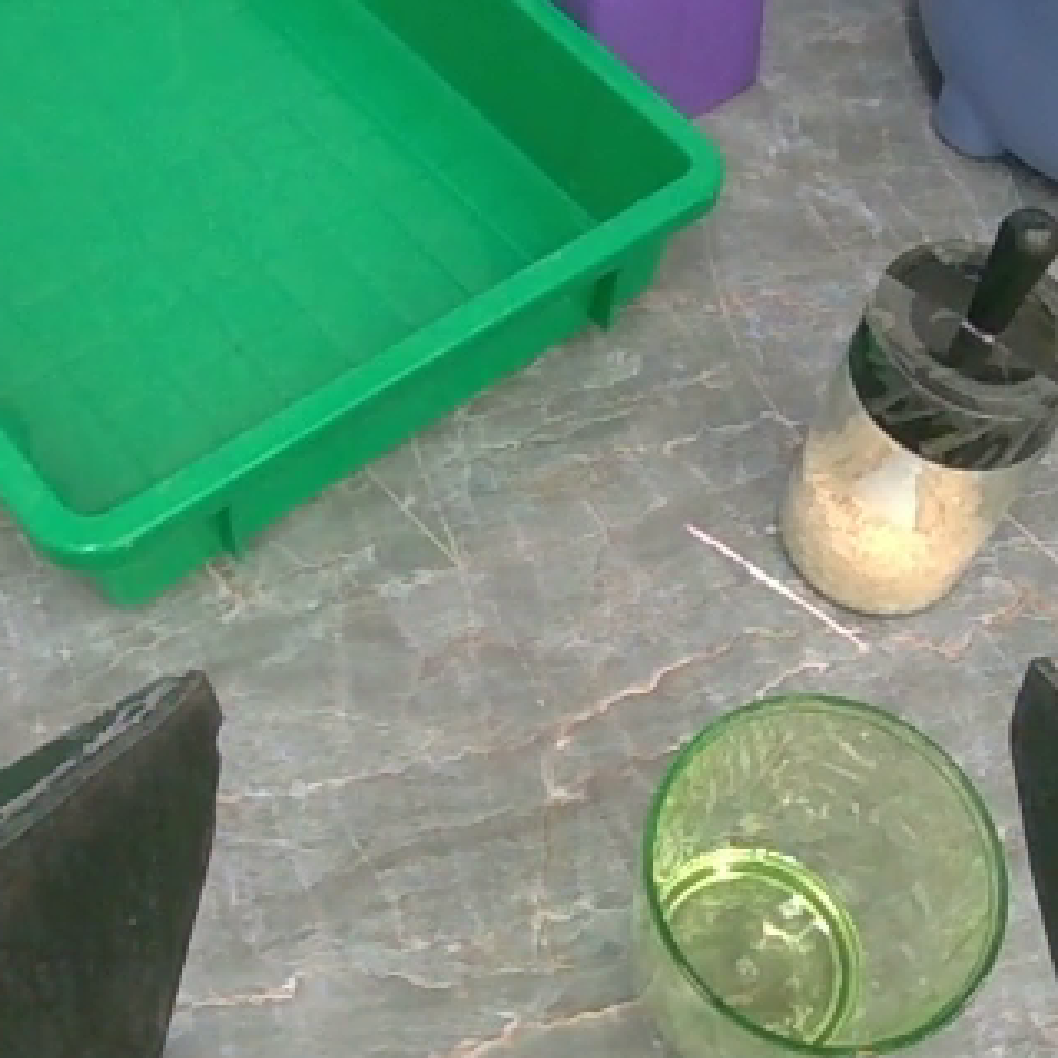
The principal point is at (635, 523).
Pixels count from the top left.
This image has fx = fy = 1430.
(1) What are the camera-frame x, y, z coordinates of the bottle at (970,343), in inches? The axes are x right, y down, z forward.
Solution: (3.5, -1.9, 14.9)
